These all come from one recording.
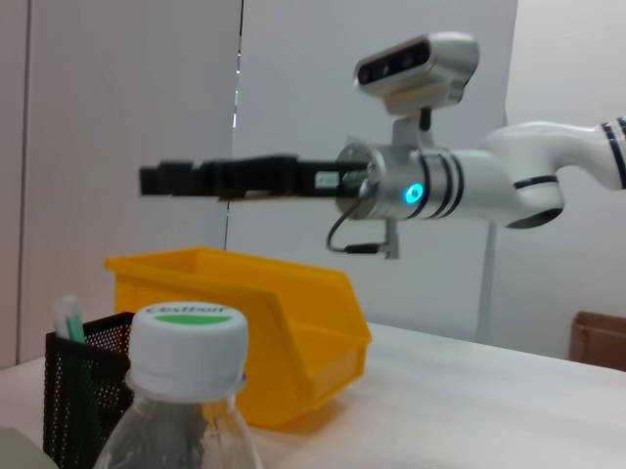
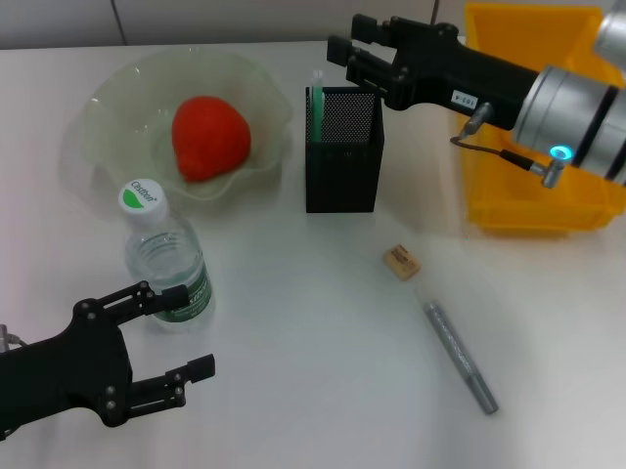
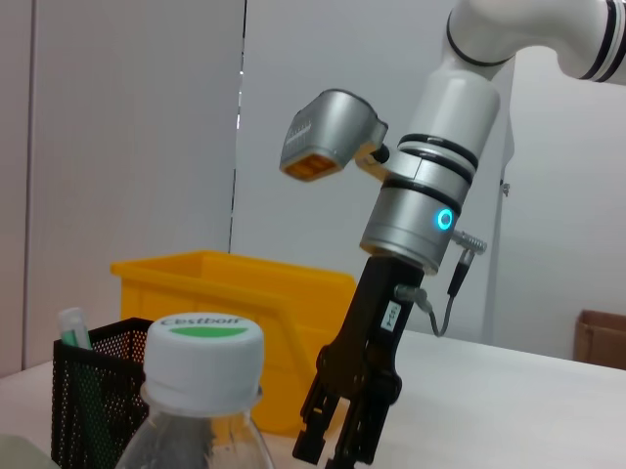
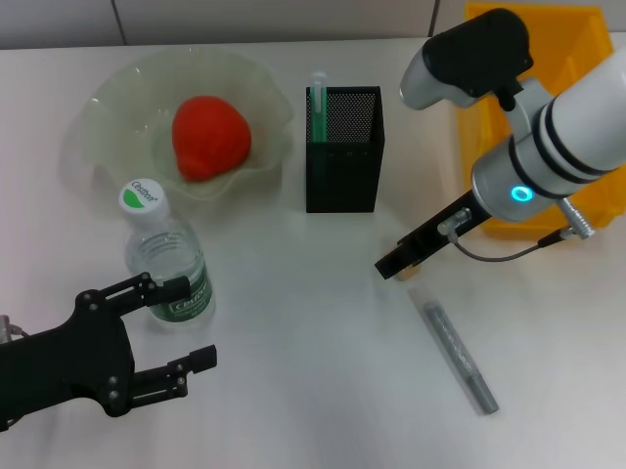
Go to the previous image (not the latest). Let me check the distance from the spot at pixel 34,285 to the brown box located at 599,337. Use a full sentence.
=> Between the spot at pixel 34,285 and the brown box located at 599,337, the distance is 200.5 centimeters.
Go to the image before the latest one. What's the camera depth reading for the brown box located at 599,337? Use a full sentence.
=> The brown box located at 599,337 sits 210.0 centimeters from the camera.
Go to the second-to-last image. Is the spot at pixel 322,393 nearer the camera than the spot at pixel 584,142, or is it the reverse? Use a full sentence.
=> Of the spot at pixel 322,393 and the spot at pixel 584,142, nearest the camera position is the spot at pixel 322,393.
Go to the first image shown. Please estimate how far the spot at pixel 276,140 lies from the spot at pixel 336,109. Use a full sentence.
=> Going straight from the spot at pixel 276,140 to the spot at pixel 336,109 covers 10.5 centimeters.
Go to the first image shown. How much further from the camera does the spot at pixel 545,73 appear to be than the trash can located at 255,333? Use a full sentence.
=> From the camera, the spot at pixel 545,73 is more distant than the trash can located at 255,333 by 169.2 centimeters.
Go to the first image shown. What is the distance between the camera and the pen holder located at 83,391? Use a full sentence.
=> The pen holder located at 83,391 has a depth from the camera of 34.6 centimeters.
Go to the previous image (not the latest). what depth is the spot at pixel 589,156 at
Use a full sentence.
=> The estimated depth of the spot at pixel 589,156 from the camera is 214.9 centimeters.
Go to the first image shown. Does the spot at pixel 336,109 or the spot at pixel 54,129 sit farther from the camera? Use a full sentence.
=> Of the spot at pixel 336,109 and the spot at pixel 54,129, the one farther from the camera is the spot at pixel 336,109.
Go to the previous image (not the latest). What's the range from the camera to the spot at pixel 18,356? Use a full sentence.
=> The spot at pixel 18,356 lies at roughly 58.6 centimeters from the camera.
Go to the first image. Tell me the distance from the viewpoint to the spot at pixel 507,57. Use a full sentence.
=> From the lens, the spot at pixel 507,57 is about 81.1 centimeters away.
